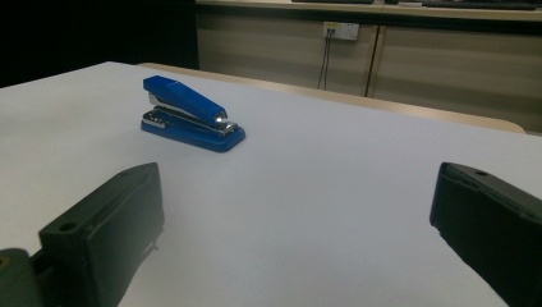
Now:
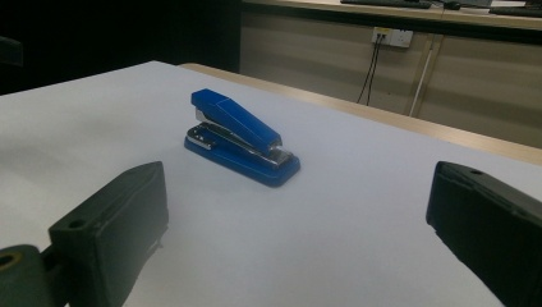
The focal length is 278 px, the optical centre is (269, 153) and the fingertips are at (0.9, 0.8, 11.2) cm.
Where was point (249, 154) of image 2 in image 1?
[199, 127]
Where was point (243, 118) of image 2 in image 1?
[191, 97]
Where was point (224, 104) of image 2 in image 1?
[173, 87]
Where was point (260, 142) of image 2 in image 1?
[206, 115]
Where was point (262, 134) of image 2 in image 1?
[208, 108]
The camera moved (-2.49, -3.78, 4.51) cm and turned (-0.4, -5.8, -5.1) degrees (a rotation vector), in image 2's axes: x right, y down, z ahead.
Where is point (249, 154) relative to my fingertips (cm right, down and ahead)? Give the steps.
Match in image 1: (199, 127)
Lens distortion: small
Without the rotation = (199, 127) rotated by (0.4, 5.8, 5.1) degrees = (231, 121)
Shift in y = 121 - 154 = -33 px
Pixels from centre = 121 - 153 = -32 px
Depth = (focal length · move down - pixels from centre · move ahead) / shift = (278 · (-3.78) - (-32) · 4.51) / (-33) = (-1050.84 - (-144.32)) / (-33) = -906.52 / (-33) = 27.5 cm
Right of the camera = (x - centre x) · depth / focal length = (249 - 269) · 27.5 / 278 = -2.0 cm
Down from the camera = (y - centre y) · depth / focal length = (154 - 153) · 27.5 / 278 = 0.1 cm
Offset = (right, down, depth) - fingertips = (-2.0, 0.1, 27.5) - (0.9, 0.8, 11.2) = (-2.9, -0.7, 16.3) cm
Would closing now pinch that exact spot? no
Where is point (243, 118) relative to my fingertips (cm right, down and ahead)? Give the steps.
Match in image 1: (191, 97)
Lens distortion: small
Without the rotation = (191, 97) rotated by (0.4, 5.8, 5.1) degrees = (226, 91)
Shift in y = 91 - 118 = -27 px
Pixels from centre = 91 - 153 = -62 px
Depth = (focal length · move down - pixels from centre · move ahead) / shift = (278 · (-3.78) - (-62) · 4.51) / (-27) = (-1050.84 - (-279.62)) / (-27) = -771.22 / (-27) = 28.6 cm
Right of the camera = (x - centre x) · depth / focal length = (243 - 269) · 28.6 / 278 = -2.7 cm
Down from the camera = (y - centre y) · depth / focal length = (118 - 153) · 28.6 / 278 = -3.6 cm
Offset = (right, down, depth) - fingertips = (-2.7, -3.6, 28.6) - (0.9, 0.8, 11.2) = (-3.6, -4.4, 17.4) cm
Would closing now pinch that exact spot? no
